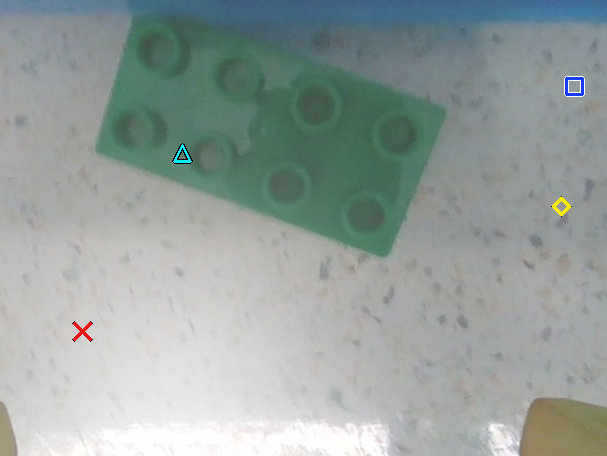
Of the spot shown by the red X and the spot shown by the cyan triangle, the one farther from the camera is the spot shown by the red X.
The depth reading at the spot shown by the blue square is 126 mm.
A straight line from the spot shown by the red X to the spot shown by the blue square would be 128 mm long.
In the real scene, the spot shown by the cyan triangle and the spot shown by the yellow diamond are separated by 84 mm, point to point.
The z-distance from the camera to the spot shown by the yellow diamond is 131 mm.
